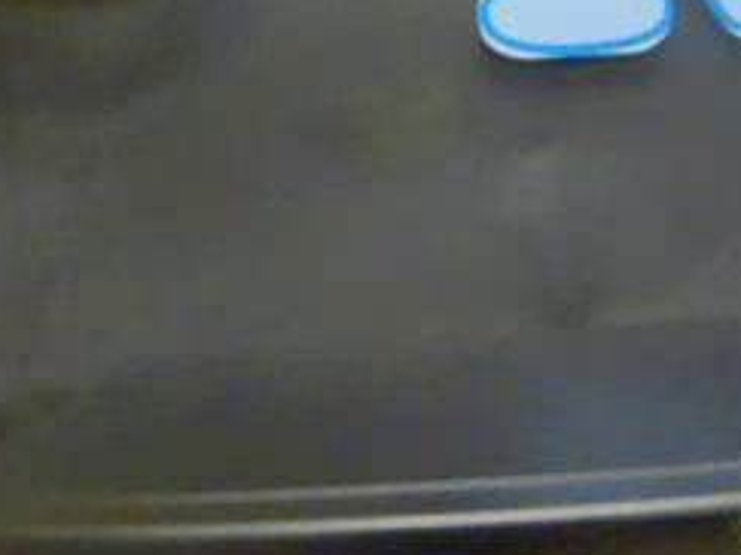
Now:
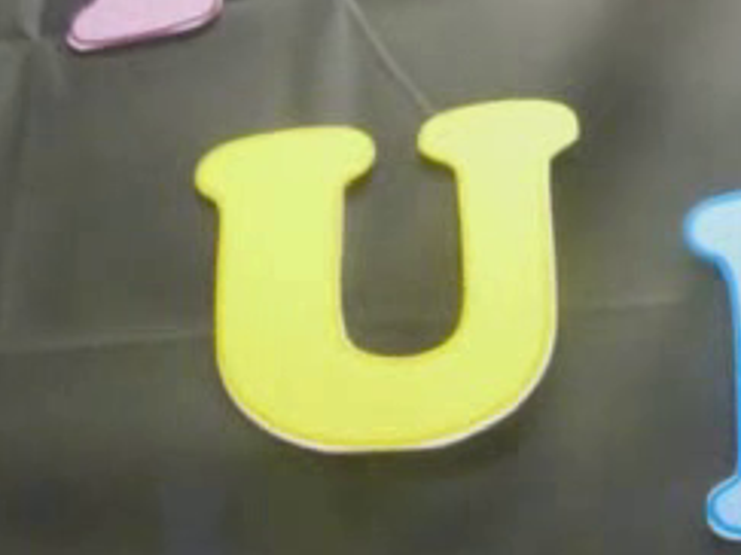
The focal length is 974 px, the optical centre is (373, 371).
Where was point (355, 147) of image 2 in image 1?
out of view
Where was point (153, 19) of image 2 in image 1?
out of view
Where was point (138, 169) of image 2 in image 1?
out of view
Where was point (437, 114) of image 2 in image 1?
out of view
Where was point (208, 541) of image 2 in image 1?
out of view
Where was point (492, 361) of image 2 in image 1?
out of view
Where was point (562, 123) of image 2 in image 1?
out of view
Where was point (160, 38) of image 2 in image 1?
out of view
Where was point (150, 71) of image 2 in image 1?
out of view
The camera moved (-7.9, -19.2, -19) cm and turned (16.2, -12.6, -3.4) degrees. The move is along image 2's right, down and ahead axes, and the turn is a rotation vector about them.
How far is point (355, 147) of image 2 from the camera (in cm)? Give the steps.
In image 1: out of view, so can't triangulate
Depth by eye ≈ 88.6 cm
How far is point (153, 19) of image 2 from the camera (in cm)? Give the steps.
In image 1: out of view, so can't triangulate
Depth by eye ≈ 99.8 cm
